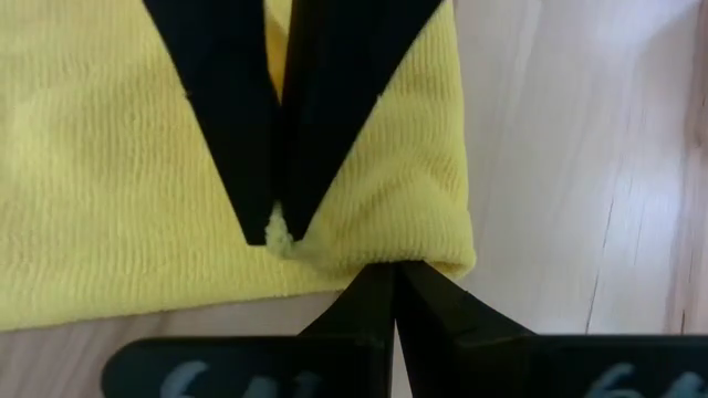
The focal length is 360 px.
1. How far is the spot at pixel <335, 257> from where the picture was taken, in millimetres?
Around 100 mm.
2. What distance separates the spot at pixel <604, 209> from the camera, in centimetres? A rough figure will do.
Approximately 14 cm.
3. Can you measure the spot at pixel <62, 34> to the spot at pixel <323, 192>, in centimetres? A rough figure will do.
Just about 10 cm.
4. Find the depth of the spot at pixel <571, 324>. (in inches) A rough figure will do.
5 in, roughly.
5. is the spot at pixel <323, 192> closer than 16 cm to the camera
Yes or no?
Yes.
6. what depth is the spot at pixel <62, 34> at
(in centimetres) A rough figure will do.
The camera is 11 cm from the spot at pixel <62, 34>.
